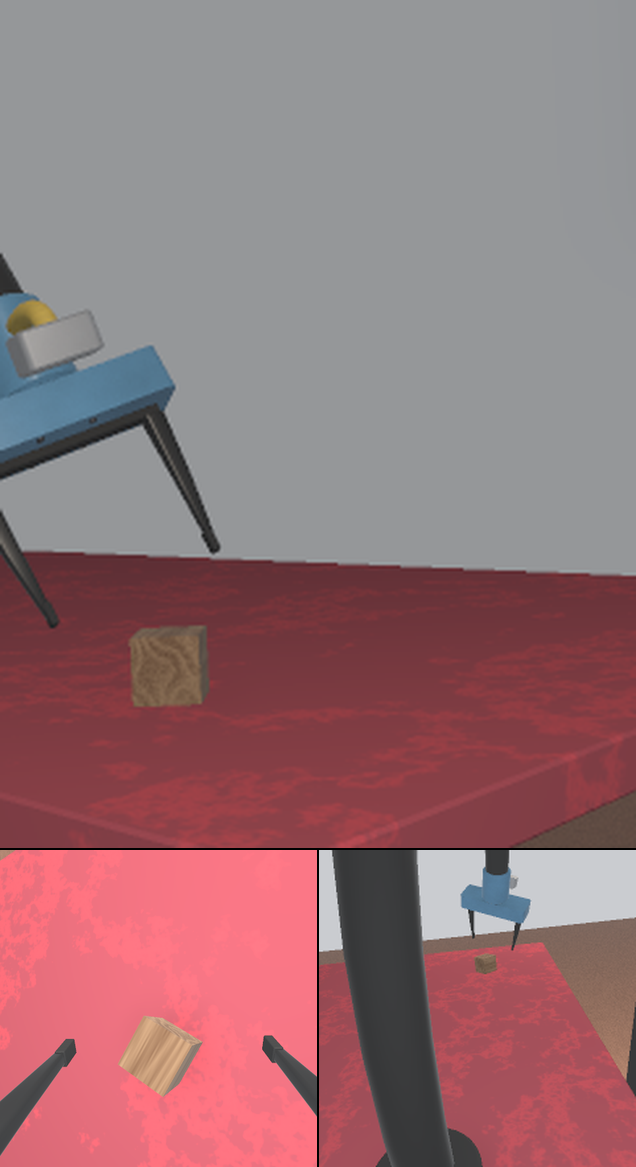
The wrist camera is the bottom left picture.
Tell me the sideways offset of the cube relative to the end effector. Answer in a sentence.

For the fingers to line up with the cube, the hand should shift 0.7 centimetres to the left.

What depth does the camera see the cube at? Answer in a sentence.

The camera's distance to the cube comes out to 16.4 centimetres.

